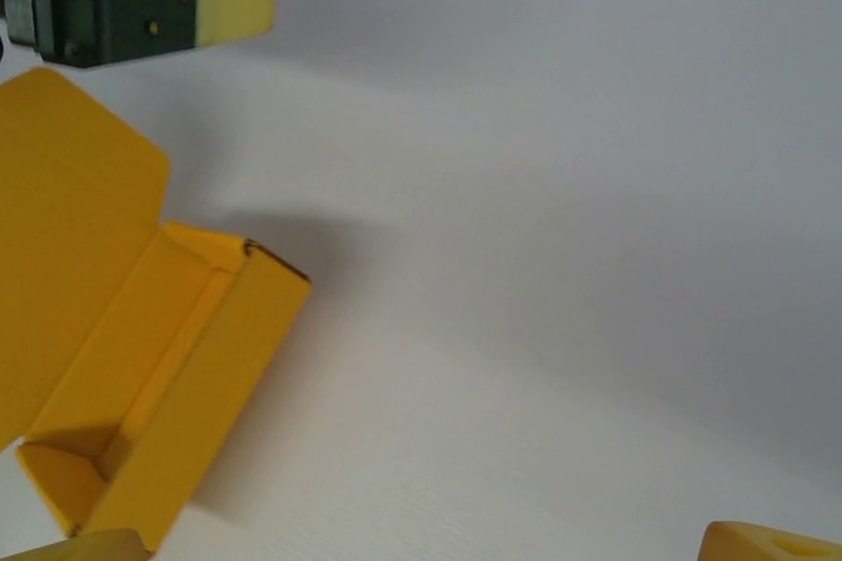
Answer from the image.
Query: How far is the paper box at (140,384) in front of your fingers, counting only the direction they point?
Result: Still 22.1 cm.
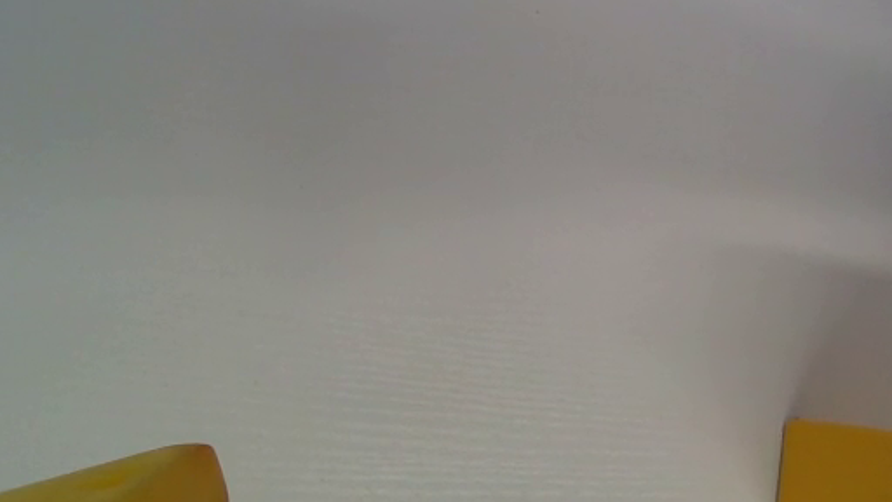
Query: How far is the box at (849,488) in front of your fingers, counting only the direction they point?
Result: Still 10.7 cm.
